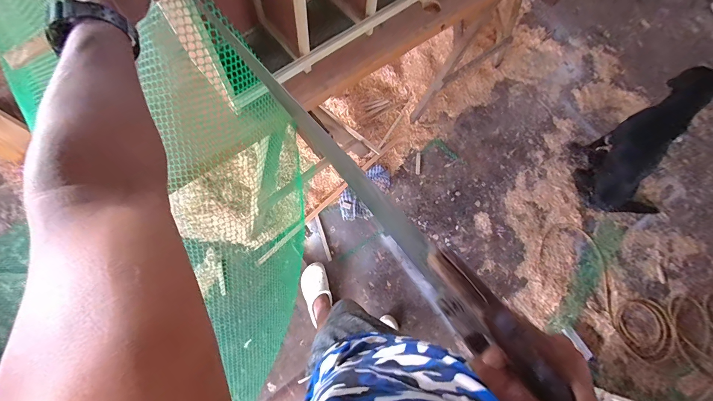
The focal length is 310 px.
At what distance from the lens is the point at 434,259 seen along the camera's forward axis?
0.258 meters

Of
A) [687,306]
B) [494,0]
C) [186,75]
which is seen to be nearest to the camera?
[186,75]

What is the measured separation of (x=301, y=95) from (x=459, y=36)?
1.098 meters

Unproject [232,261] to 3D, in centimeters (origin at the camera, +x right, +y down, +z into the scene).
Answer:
(-62.1, 30.5, 154.0)

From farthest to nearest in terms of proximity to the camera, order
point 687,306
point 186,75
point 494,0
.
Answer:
point 687,306
point 494,0
point 186,75

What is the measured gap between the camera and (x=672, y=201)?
183.0cm

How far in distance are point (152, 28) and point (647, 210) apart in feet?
7.952

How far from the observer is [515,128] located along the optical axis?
194.7cm

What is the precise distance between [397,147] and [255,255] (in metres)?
0.971

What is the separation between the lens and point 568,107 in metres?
2.051

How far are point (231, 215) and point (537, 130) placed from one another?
192.4cm

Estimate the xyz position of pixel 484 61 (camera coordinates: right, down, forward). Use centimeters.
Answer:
(86.6, -93.8, 207.5)

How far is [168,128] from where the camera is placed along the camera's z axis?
533 millimetres

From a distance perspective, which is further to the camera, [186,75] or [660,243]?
[660,243]

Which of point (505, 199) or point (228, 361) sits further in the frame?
point (505, 199)

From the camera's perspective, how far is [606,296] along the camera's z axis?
1.591 m

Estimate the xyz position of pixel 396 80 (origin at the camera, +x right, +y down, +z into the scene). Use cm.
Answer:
(24.4, -73.2, 188.0)

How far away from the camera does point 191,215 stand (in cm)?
160.4

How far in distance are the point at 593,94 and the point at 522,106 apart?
534 millimetres

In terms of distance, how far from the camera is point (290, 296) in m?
1.506

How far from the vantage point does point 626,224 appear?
175.6 centimetres

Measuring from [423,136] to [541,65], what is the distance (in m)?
1.122

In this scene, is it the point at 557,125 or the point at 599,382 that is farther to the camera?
the point at 557,125
